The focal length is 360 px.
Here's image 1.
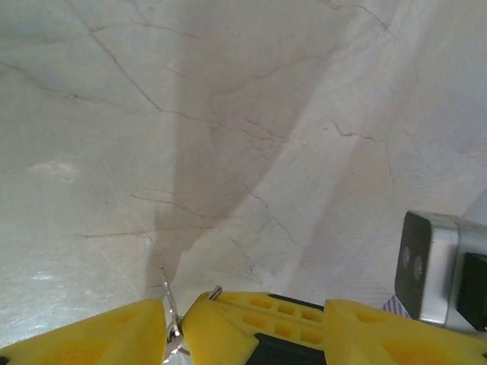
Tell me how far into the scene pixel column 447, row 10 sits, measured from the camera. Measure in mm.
176 mm.

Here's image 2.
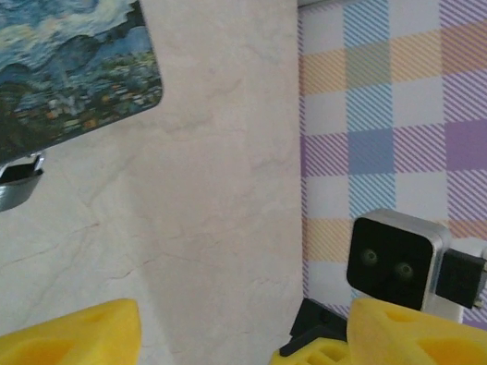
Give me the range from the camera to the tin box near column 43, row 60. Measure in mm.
165 mm.

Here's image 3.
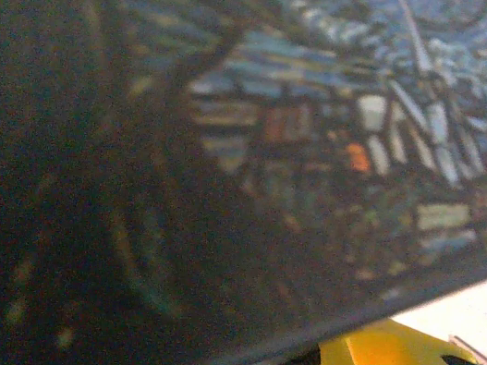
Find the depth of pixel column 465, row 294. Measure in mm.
370 mm.

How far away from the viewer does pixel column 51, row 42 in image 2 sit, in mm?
168 mm.

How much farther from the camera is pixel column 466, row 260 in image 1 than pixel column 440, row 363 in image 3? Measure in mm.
73 mm.

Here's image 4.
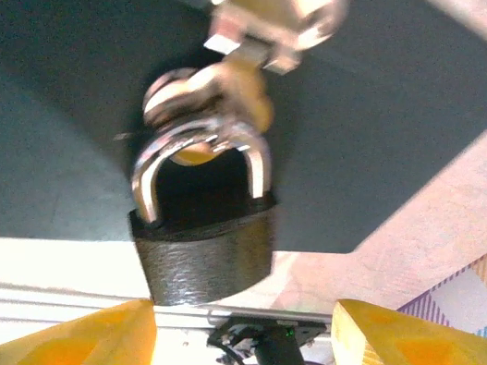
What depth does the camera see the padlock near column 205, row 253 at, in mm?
76 mm.

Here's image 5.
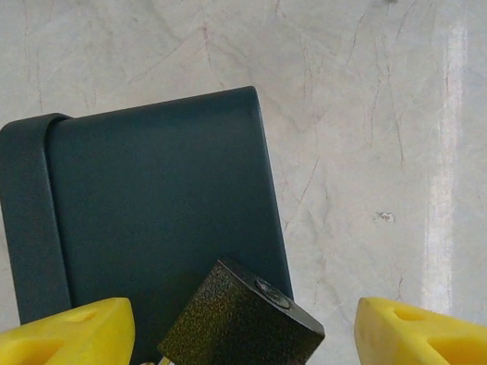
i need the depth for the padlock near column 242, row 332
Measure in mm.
84 mm.

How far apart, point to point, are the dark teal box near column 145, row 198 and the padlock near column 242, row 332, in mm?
44 mm.

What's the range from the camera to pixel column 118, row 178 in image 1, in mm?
115 mm.

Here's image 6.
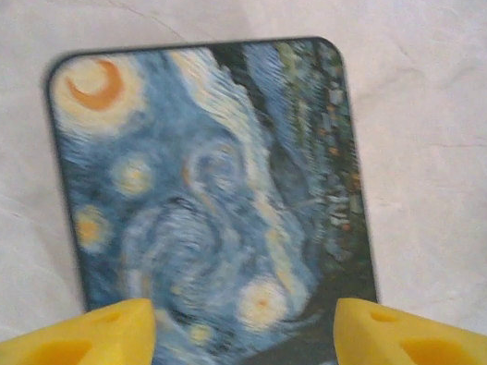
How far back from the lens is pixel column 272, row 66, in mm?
157 mm.

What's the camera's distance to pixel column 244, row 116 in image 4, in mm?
64 mm.

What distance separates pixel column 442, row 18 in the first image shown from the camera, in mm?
177 mm.

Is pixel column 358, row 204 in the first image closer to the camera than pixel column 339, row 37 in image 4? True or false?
False.

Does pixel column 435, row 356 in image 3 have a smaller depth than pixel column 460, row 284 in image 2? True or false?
True.

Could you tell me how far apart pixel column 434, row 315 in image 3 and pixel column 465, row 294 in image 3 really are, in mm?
40 mm.

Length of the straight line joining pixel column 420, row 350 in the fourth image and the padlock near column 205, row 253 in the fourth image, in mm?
47 mm.

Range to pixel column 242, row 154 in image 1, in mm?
146 mm.

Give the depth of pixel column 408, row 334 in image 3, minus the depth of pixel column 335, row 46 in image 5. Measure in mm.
-151 mm.

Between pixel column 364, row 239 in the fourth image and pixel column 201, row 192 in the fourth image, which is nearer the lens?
Pixel column 201, row 192 in the fourth image.

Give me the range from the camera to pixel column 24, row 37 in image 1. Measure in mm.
77 mm.

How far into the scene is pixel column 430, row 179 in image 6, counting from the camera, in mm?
277 mm.

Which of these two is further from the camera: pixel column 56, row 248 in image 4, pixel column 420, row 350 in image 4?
Pixel column 56, row 248 in image 4.

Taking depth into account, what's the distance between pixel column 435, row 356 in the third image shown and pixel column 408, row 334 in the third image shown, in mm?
7 mm.

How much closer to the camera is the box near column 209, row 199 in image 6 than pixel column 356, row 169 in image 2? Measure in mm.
582 mm.

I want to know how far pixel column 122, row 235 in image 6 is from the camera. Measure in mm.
139 mm.

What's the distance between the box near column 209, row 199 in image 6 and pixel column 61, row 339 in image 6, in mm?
85 mm.

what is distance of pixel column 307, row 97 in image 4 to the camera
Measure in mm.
70 mm.

